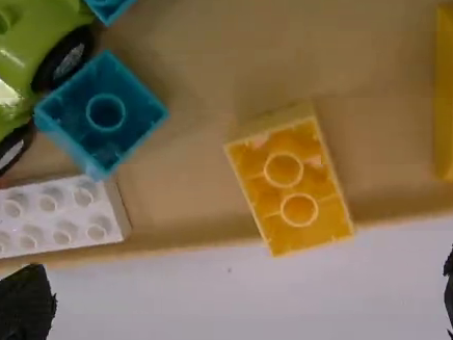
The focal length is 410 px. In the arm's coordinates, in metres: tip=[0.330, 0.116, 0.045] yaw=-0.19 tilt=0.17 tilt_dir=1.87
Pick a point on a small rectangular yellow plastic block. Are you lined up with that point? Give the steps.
Small rectangular yellow plastic block: pixel (290, 185)
Spot straight below the gripper: (260, 190)
Offset right in the picture ≈ 0.010 m
Offset up in the picture ≈ 0.004 m
Picture right, in the arm's axes = (cos(yaw), sin(yaw)) = (cos(-0.19), sin(-0.19)) = (0.982, -0.189)
Picture up, in the arm's axes = (-sin(yaw), cos(yaw)) = (0.189, 0.982)
Move = offset right × picture right + offset up × picture up = 0.010 × (0.982, -0.189) + 0.004 × (0.189, 0.982) = (0.011, 0.002) m
Goal = tip + move = (0.330, 0.116) + (0.011, 0.002) = (0.341, 0.118) m
Distance to move = √(0.011² + 0.002²) = 0.011 m
Lined up (within 0.02 m)? 0.011 < 0.02, so yes
